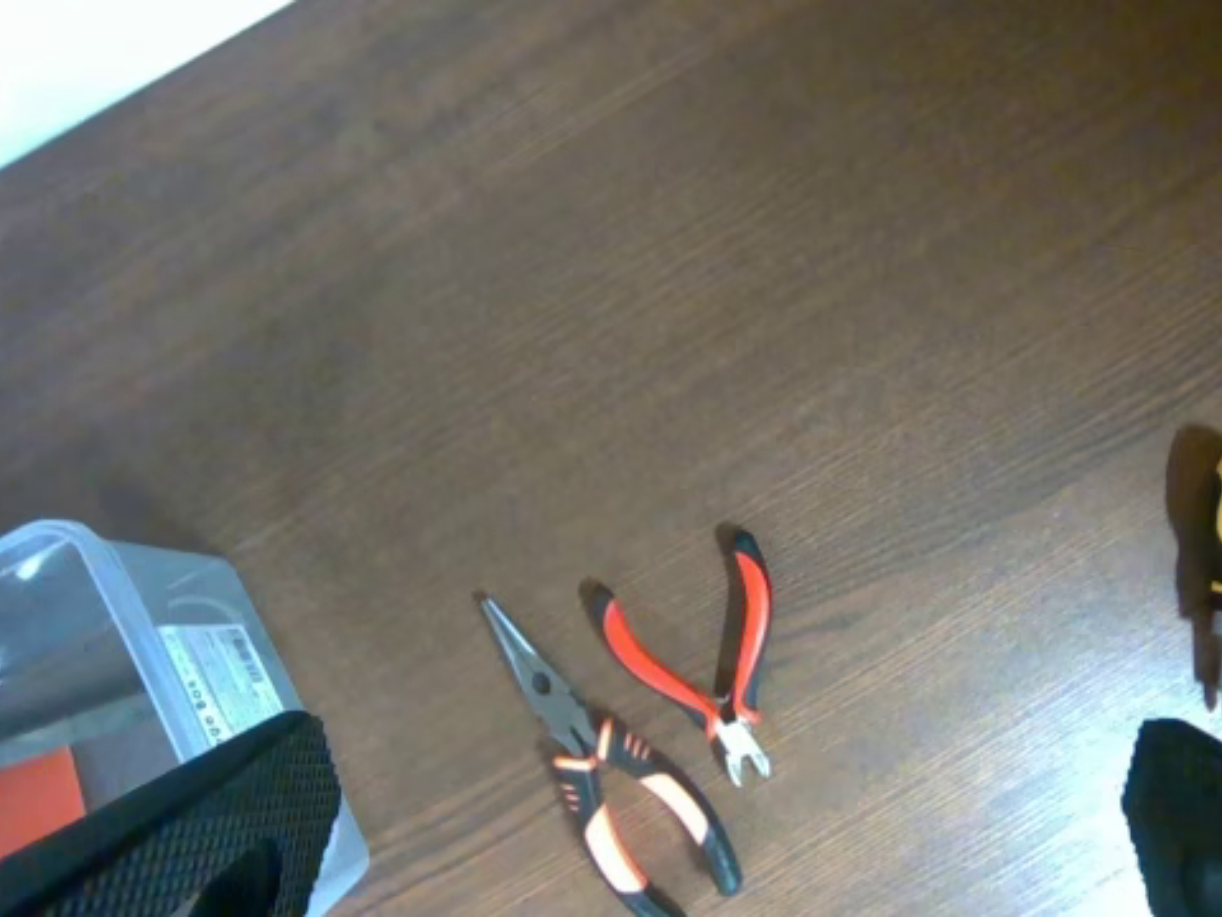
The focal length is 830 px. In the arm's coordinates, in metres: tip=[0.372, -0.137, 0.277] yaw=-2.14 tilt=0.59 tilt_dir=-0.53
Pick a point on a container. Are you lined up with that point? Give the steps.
Container: at (100, 658)
Spot straight below the gripper: (746, 635)
Gap right in the picture ≈ -0.301 m
Gap up in the picture ≈ -0.013 m
Picture right, in the arm's axes = (cos(yaw), sin(yaw)) = (cos(-2.14), sin(-2.14)) = (-0.539, -0.842)
Picture up, in the arm's axes = (-sin(yaw), cos(yaw)) = (0.842, -0.539)
Move = gap right * picture right + gap up * picture up = -0.301 * (-0.539, -0.842) + (-0.013) * (0.842, -0.539) = (0.151, 0.260) m
New position = tip + move = (0.372, -0.137) + (0.151, 0.260) = (0.523, 0.123) m
Distance to move = sqrt(0.151^2 + 0.260^2) = 0.301 m
Lined up (within 0.02 m)? 0.301 >= 0.02, so no
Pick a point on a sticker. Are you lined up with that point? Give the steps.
Sticker: at (230, 689)
Spot straight below the gripper: (746, 635)
Gap right in the picture ≈ -0.201 m
Gap up in the picture ≈ -0.020 m
Picture right, in the arm's axes = (cos(yaw), sin(yaw)) = (cos(-2.14), sin(-2.14)) = (-0.539, -0.842)
Picture up, in the arm's axes = (-sin(yaw), cos(yaw)) = (0.842, -0.539)
Move = gap right * picture right + gap up * picture up = -0.201 * (-0.539, -0.842) + (-0.020) * (0.842, -0.539) = (0.091, 0.180) m
New position = tip + move = (0.372, -0.137) + (0.091, 0.180) = (0.463, 0.043) m
Distance to move = sqrt(0.091^2 + 0.180^2) = 0.202 m
Lined up (within 0.02 m)? 0.202 >= 0.02, so no
